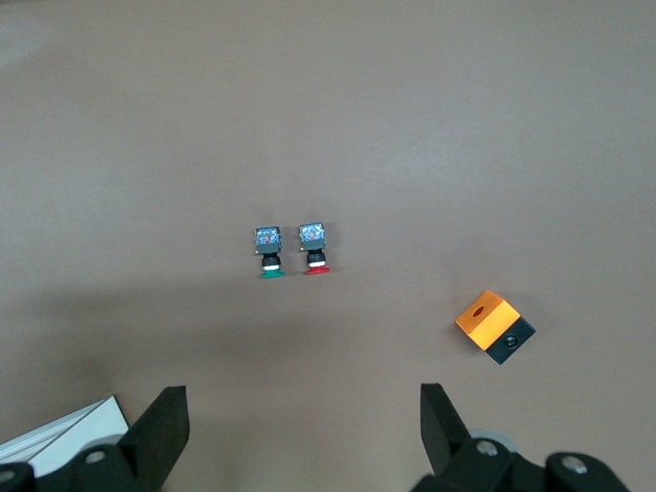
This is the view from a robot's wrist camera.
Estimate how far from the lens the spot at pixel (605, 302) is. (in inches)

About 24.5 in.

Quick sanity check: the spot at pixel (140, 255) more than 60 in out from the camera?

No.

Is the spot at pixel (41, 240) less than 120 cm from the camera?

Yes.

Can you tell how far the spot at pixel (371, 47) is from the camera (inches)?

About 23.6 in.

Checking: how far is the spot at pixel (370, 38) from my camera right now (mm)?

About 598 mm.

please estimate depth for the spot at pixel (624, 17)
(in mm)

About 576 mm.

